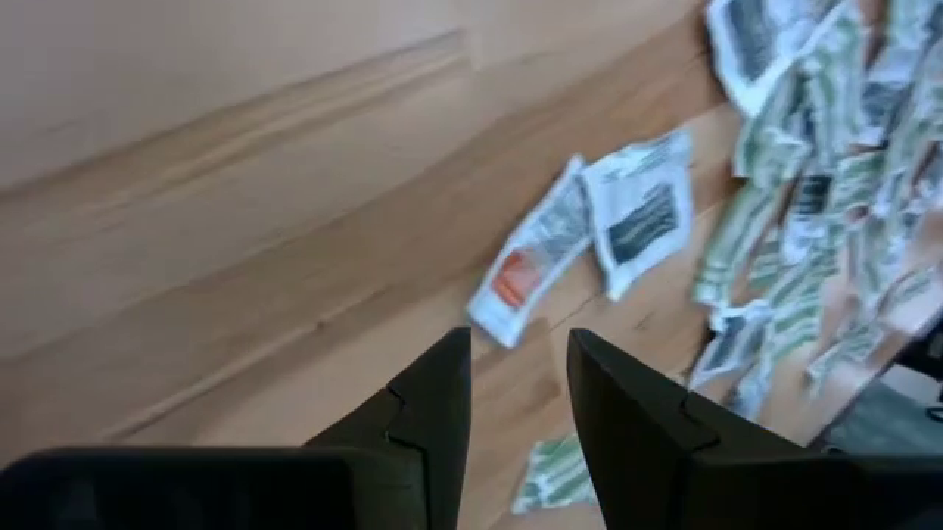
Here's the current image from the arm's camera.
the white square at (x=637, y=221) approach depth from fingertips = 8 cm
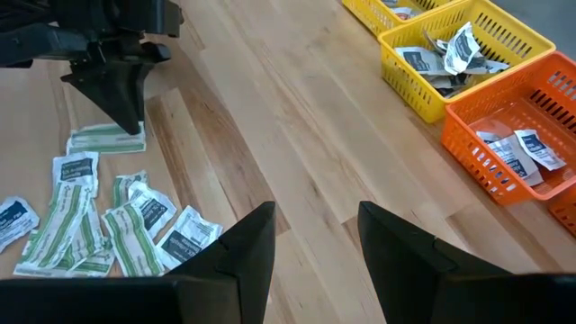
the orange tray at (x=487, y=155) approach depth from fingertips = 15 cm
